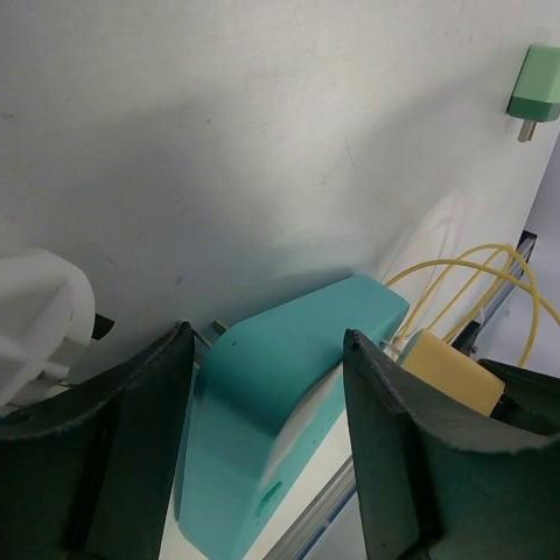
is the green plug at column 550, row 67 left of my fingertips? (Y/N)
N

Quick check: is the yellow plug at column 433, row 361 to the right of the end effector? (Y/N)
Y

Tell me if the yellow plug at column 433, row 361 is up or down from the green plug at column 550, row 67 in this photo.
down

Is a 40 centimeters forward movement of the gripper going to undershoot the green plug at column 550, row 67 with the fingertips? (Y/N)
N

